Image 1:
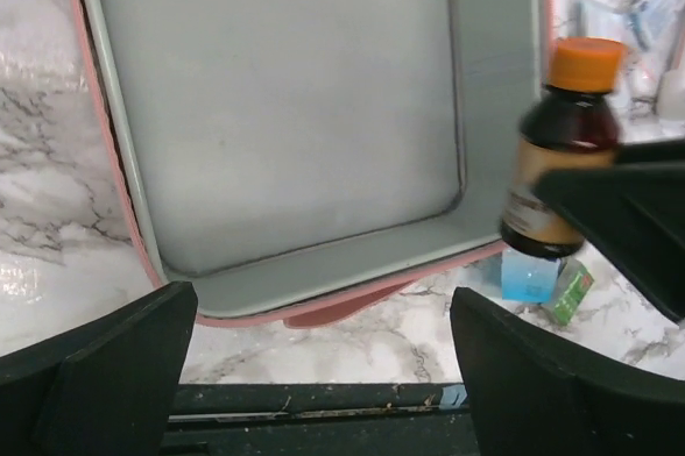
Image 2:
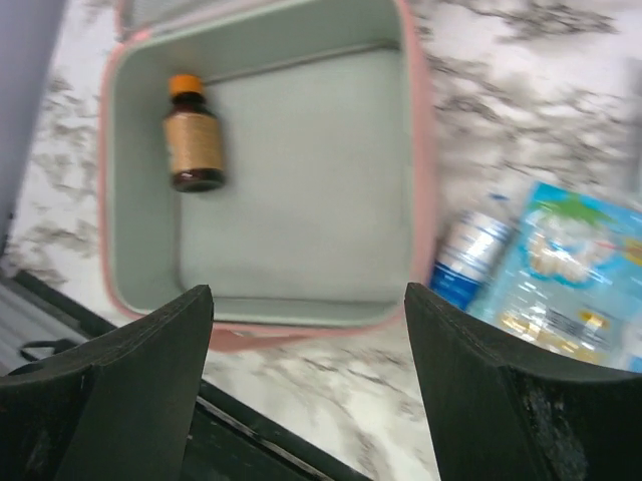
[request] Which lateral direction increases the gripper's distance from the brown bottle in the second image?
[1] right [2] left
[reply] 1
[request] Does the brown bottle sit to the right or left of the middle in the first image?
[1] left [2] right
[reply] 2
